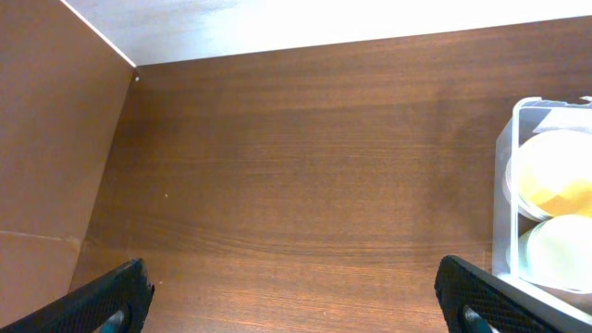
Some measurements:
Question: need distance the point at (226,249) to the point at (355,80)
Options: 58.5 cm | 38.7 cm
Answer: 38.7 cm

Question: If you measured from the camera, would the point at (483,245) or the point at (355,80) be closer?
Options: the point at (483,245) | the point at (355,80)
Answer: the point at (483,245)

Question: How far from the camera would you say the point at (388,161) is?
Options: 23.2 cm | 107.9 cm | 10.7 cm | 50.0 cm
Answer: 50.0 cm

